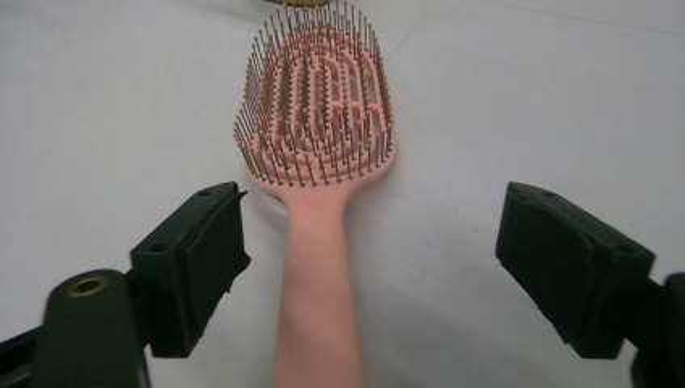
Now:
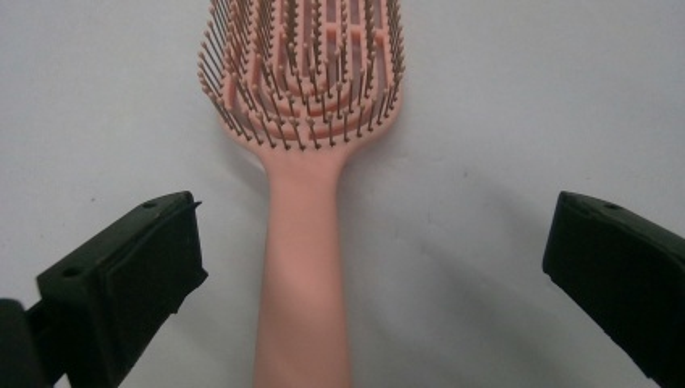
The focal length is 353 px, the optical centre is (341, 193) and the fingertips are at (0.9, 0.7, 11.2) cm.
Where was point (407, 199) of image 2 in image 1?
[408, 229]
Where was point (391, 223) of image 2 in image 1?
[394, 250]
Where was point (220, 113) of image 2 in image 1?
[248, 165]
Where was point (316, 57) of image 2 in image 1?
[324, 125]
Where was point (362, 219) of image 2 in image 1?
[369, 248]
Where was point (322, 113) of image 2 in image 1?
[330, 161]
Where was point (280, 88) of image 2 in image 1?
[297, 146]
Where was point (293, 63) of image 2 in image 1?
[306, 130]
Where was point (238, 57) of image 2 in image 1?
[264, 125]
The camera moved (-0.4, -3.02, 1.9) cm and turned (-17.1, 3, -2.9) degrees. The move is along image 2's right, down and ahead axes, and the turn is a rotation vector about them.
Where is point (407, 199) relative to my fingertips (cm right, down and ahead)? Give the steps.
Same point in image 1: (408, 229)
Lens distortion: small
With the camera's turn undone = (408, 229) rotated by (17.1, -3, 2.9) degrees = (390, 126)
Parallax in y = 126 - 199 = -73 px
Pixels from centre = 126 - 193 = -67 px
Depth = (focal length * move down - pixels from centre * move ahead) / parallax = (353 * (-3.02) - (-67) * 1.9) / (-73) = (-1066.06 - (-127.3)) / (-73) = -938.76 / (-73) = 12.9 cm
Right of the camera = (x - centre x) * depth / focal length = (407 - 341) * 12.9 / 353 = 2.4 cm
Down from the camera = (y - centre y) * depth / focal length = (199 - 193) * 12.9 / 353 = 0.2 cm
From the fingertips = (right, down, depth) - fingertips = (2.4, 0.2, 12.9) - (0.9, 0.7, 11.2) = (1.5, -0.5, 1.7) cm
Between the fingers? no
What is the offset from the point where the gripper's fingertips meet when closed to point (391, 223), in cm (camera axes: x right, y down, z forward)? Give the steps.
Same point in image 1: (394, 250)
Lens distortion: small
With the camera's turn undone = (394, 250) rotated by (17.1, -3, 2.9) degrees = (375, 146)
Parallax in y = 146 - 223 = -77 px
Pixels from centre = 146 - 193 = -47 px
Depth = (focal length * move down - pixels from centre * move ahead) / parallax = (353 * (-3.02) - (-47) * 1.9) / (-77) = (-1066.06 - (-89.3)) / (-77) = -976.76 / (-77) = 12.7 cm
Right of the camera = (x - centre x) * depth / focal length = (391 - 341) * 12.7 / 353 = 1.8 cm
Down from the camera = (y - centre y) * depth / focal length = (223 - 193) * 12.7 / 353 = 1.1 cm
From the fingertips = (right, down, depth) - fingertips = (1.8, 1.1, 12.7) - (0.9, 0.7, 11.2) = (0.9, 0.4, 1.5) cm
Between the fingers? maybe
